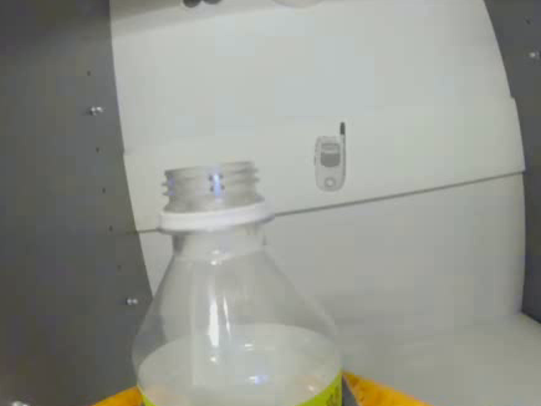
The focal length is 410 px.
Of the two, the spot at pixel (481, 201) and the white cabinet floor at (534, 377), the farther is the spot at pixel (481, 201).
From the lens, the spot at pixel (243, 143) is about 13.1in away.
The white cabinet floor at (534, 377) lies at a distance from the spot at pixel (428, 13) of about 15.3in.
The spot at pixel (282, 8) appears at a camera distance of 12.6in.
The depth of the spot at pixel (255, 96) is 12.9in.
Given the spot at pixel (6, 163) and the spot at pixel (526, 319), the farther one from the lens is the spot at pixel (526, 319).
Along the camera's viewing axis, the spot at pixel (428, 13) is 12.8in out.
